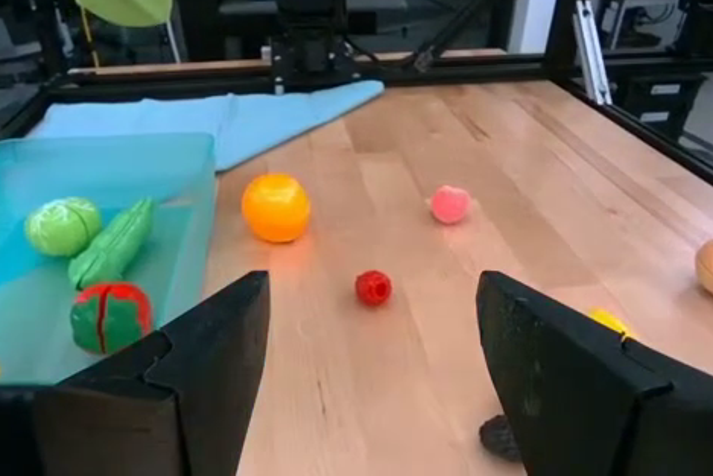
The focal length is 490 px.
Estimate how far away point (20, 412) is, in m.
0.035
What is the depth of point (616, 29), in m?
3.255
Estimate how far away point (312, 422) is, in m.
0.263
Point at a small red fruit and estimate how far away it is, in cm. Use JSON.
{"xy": [371, 289], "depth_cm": 32.9}
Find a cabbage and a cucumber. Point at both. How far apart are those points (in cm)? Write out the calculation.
Cabbage: pixel (64, 225), depth ≈ 35.7 cm
Cucumber: pixel (114, 242), depth ≈ 35.0 cm
Gap across the image ≈ 4.1 cm
Depth gap = 35.7 − 35.0 = 0.7 cm
Total distance = √(gap across the image² + depth gap²) = √(4.1² + 0.7²) = 4.2 cm
